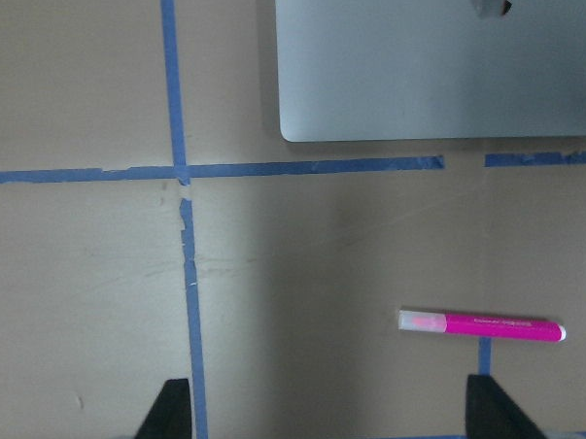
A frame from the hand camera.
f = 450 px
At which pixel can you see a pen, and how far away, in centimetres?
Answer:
(481, 326), 36.3 cm
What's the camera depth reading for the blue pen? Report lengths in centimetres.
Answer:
Not in this picture
